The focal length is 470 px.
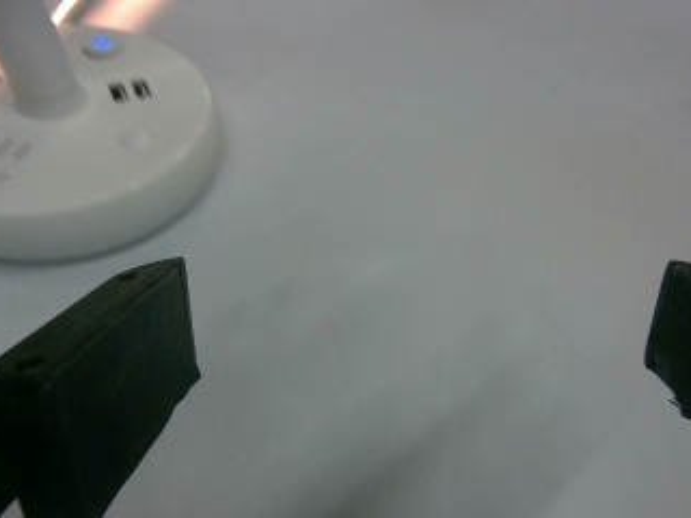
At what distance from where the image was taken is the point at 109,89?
0.636ft

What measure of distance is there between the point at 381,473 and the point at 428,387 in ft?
0.111

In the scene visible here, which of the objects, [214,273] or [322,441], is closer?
[322,441]

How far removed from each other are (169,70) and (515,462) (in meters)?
0.206

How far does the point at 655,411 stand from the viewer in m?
0.167

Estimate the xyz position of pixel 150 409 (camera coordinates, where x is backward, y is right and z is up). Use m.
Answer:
(-0.077, -0.031, -0.024)

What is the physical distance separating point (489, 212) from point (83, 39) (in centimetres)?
19.5

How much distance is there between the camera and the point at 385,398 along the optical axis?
0.160 m

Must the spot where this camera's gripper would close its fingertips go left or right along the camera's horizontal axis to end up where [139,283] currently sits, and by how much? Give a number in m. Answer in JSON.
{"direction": "left", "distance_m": 0.051}

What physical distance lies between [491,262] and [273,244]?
93 mm

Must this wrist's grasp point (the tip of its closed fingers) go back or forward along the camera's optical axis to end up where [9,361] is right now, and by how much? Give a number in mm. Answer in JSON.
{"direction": "back", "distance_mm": 52}

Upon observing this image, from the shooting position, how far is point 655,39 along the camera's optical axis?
34.7cm

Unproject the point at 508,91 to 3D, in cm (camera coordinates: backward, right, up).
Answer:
(-28.0, 10.0, 10.2)

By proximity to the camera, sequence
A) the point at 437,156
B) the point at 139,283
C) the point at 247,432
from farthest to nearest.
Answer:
the point at 437,156 → the point at 247,432 → the point at 139,283

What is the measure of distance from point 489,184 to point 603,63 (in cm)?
17.3

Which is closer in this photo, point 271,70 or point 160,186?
point 160,186

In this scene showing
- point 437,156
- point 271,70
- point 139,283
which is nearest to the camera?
point 139,283

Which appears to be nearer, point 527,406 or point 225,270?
point 527,406

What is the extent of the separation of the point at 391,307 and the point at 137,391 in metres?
0.119

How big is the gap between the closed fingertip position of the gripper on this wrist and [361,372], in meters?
0.063

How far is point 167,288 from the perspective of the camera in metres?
0.081

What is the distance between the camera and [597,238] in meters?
0.216

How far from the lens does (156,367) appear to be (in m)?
0.078

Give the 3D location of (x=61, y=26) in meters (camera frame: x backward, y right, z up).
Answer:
(-0.214, -0.125, 0.102)

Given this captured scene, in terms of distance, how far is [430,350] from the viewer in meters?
0.173

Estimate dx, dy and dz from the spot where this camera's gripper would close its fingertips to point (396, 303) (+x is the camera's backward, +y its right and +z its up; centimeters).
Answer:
(-7.1, 0.3, -1.0)

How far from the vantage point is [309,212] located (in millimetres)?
205
